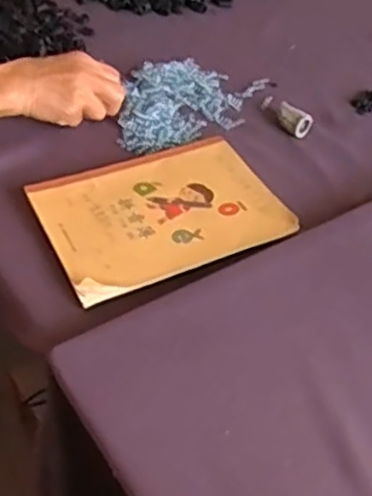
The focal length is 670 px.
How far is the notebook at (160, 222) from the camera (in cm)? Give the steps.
Endpoints: (54, 249), (257, 175)
Real size: about 19.6 cm
Size in the image = sqrt((257 - 54)^2 + (249 - 175)^2) = 216 px
Depth = focal length * real size / size in the image = 670 * 19.6 / 216 = 60.8 cm
